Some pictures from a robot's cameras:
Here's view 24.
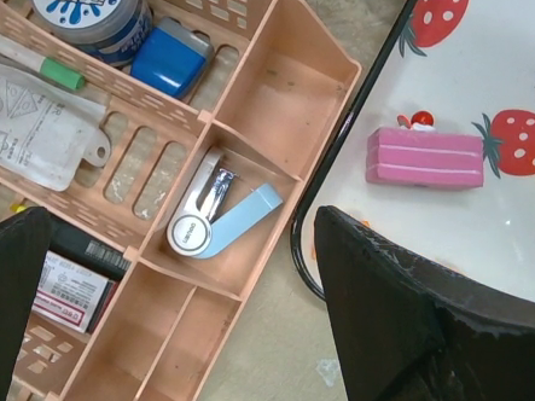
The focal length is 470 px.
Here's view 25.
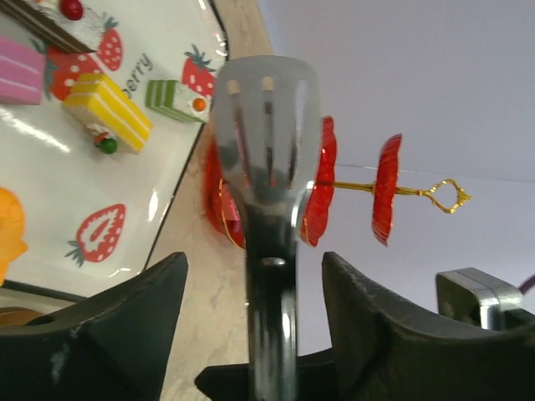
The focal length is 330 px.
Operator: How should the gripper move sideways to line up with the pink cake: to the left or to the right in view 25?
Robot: left
